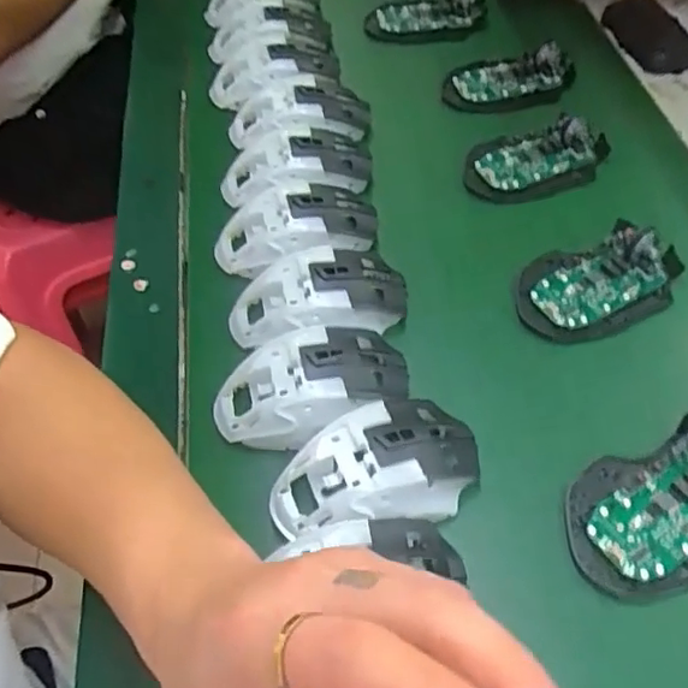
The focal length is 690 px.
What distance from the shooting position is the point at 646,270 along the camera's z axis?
46.4 centimetres

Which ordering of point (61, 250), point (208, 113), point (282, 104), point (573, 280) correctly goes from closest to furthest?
point (573, 280), point (282, 104), point (208, 113), point (61, 250)

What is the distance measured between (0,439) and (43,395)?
1.14 inches

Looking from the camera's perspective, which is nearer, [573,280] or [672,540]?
[672,540]

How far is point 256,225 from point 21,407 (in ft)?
0.697

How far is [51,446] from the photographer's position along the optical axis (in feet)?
1.069

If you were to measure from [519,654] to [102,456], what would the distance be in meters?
0.213

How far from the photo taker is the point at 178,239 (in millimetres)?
514

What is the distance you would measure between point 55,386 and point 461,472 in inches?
8.56

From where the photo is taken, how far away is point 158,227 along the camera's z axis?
0.525m

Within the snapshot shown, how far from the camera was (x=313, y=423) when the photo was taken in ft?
1.290

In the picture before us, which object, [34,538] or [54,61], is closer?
[34,538]

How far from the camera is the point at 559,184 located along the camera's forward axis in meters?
0.534

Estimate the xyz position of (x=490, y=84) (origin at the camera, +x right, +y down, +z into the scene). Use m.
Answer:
(0.128, -0.227, 0.607)

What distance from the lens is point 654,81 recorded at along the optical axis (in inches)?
23.53

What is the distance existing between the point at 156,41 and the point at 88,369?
466mm

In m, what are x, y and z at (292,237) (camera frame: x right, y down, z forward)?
(-0.035, -0.073, 0.477)

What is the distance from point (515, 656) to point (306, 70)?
52.0 centimetres

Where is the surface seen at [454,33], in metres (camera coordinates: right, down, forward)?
(0.105, -0.297, 0.664)

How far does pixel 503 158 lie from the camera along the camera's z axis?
545mm

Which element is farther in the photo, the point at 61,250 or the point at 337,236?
the point at 61,250

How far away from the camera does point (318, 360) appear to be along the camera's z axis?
0.405 meters

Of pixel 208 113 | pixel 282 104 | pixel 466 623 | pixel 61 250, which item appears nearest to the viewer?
pixel 466 623
